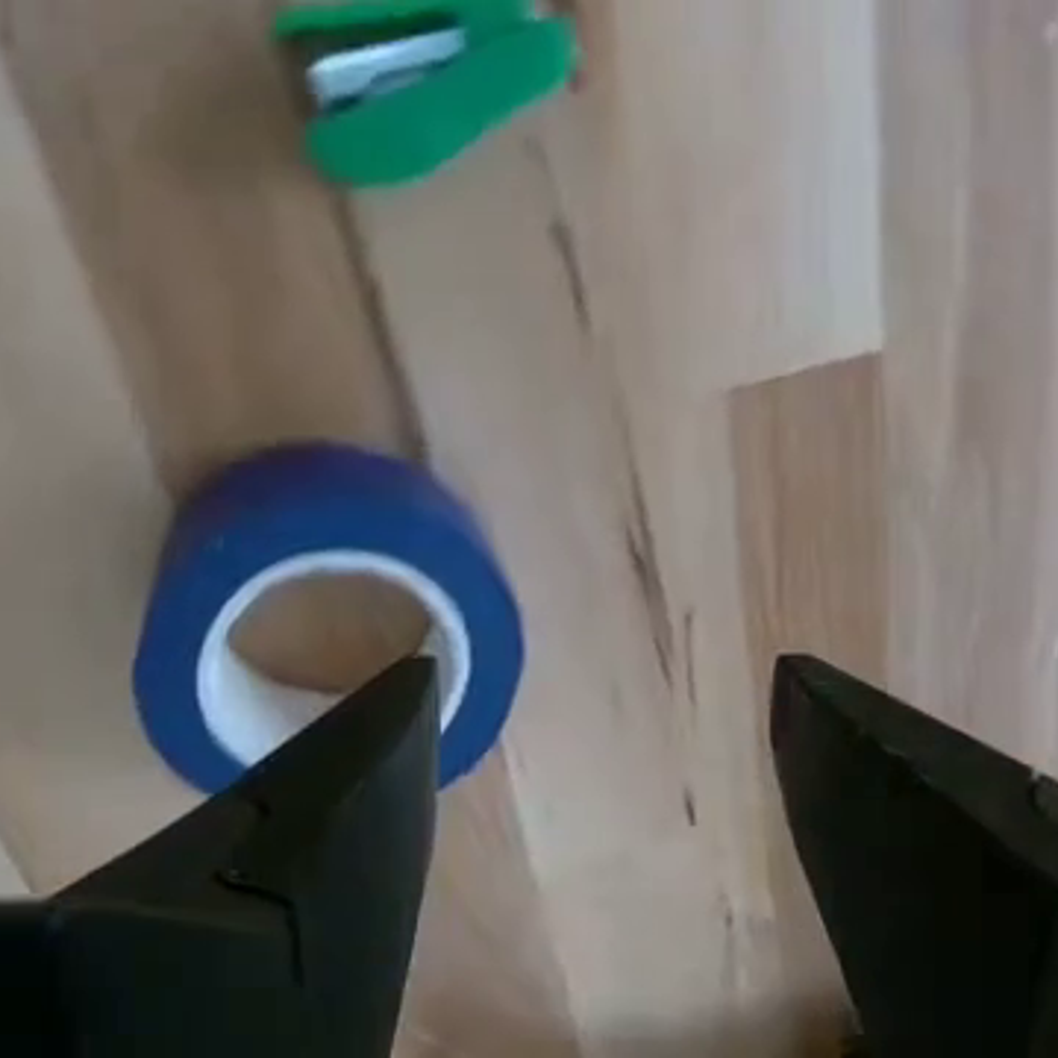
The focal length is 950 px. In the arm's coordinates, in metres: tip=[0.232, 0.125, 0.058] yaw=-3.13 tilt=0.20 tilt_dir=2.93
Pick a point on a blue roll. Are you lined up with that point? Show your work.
Blue roll: at (330, 615)
Spot straight below the gripper: (515, 479)
Error right in the image: about -0.035 m
Error up in the image: about -0.022 m
Image right, in the arm's axes = (cos(yaw), sin(yaw)) = (cos(-3.13), sin(-3.13)) = (-1.000, -0.012)
Image up, in the arm's axes = (-sin(yaw), cos(yaw)) = (0.012, -1.000)
Move = error right * image right + error up * image up = -0.035 * (-1.000, -0.012) + (-0.022) * (0.012, -1.000) = (0.035, 0.022) m
Goal = tip + move = (0.232, 0.125) + (0.035, 0.022) = (0.267, 0.147) m
Distance to move = sqrt(0.035^2 + 0.022^2) = 0.041 m
Lined up (within 0.02 m)? 0.041 >= 0.02, so no
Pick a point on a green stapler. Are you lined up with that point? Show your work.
Green stapler: at (424, 60)
Spot straight below the gripper: (515, 479)
Error right in the image: about -0.015 m
Error up in the image: about 0.068 m
Image right, in the arm's axes = (cos(yaw), sin(yaw)) = (cos(-3.13), sin(-3.13)) = (-1.000, -0.012)
Image up, in the arm's axes = (-sin(yaw), cos(yaw)) = (0.012, -1.000)
Move = error right * image right + error up * image up = -0.015 * (-1.000, -0.012) + 0.068 * (0.012, -1.000) = (0.016, -0.068) m
Goal = tip + move = (0.232, 0.125) + (0.016, -0.068) = (0.248, 0.057) m
Distance to move = sqrt(0.016^2 + (-0.068)^2) = 0.070 m
Lined up (within 0.02 m)? 0.070 >= 0.02, so no
